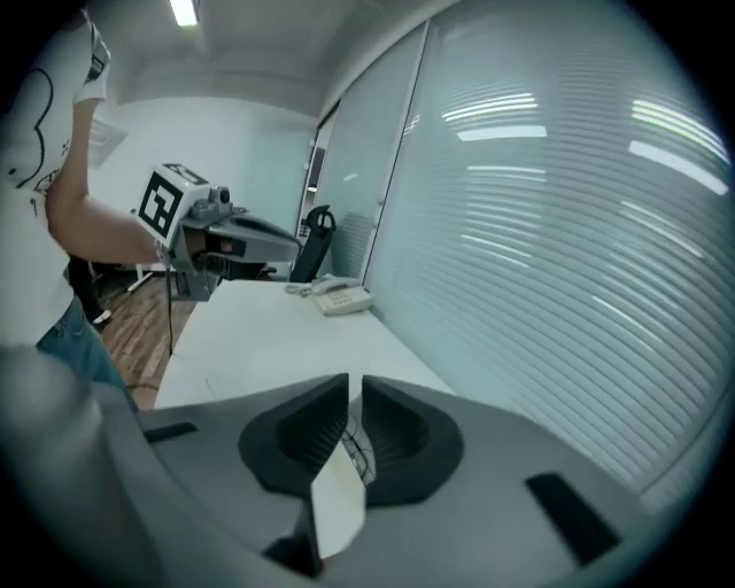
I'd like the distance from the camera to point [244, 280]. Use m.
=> The depth is 0.644 meters.
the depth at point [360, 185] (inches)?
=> About 33.3 inches from the camera.
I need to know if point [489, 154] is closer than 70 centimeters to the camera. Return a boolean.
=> true
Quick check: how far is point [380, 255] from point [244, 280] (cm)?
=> About 58.3 centimeters.
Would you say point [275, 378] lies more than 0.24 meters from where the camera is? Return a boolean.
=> true
